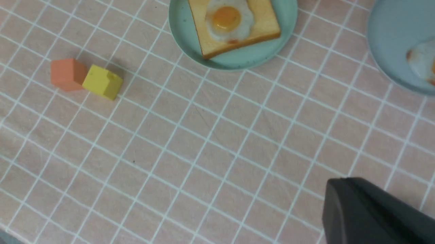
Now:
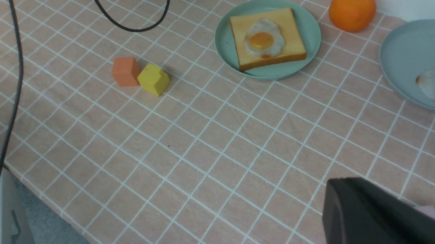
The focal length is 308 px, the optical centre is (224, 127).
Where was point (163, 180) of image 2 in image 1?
[134, 201]
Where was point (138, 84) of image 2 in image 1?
[85, 90]
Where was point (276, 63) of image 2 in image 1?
[245, 45]
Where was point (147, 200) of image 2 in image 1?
[120, 224]
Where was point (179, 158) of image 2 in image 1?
[147, 175]
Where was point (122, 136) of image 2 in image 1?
[80, 154]
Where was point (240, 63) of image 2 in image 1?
[202, 52]
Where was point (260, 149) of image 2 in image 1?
[235, 156]
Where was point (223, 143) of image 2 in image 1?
[194, 152]
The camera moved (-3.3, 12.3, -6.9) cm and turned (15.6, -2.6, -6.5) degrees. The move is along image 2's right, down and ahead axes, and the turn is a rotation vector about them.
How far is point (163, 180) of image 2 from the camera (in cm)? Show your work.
In image 1: (134, 201)
Lens distortion: small
Without the rotation = (134, 201) rotated by (-15.6, 2.6, 6.5) degrees = (127, 285)
Shift in y = 285 - 180 = 105 px
Pixels from centre = 285 - 127 = 158 px
Depth = (focal length * move down - pixels from centre * move ahead) / shift = (308 * 12.3 - 158 * (-6.9)) / 105 = (3788.4 - (-1090.2)) / 105 = 4878.6 / 105 = 46.5 cm
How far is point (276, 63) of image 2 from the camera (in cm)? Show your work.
In image 1: (245, 45)
Lens distortion: small
Without the rotation = (245, 45) rotated by (-15.6, 2.6, 6.5) degrees = (262, 134)
Shift in y = 134 - 63 = 71 px
Pixels from centre = 134 - 127 = 7 px
Depth = (focal length * move down - pixels from centre * move ahead) / shift = (308 * 12.3 - 7 * (-6.9)) / 71 = (3788.4 - (-48.3)) / 71 = 3836.7 / 71 = 54.0 cm
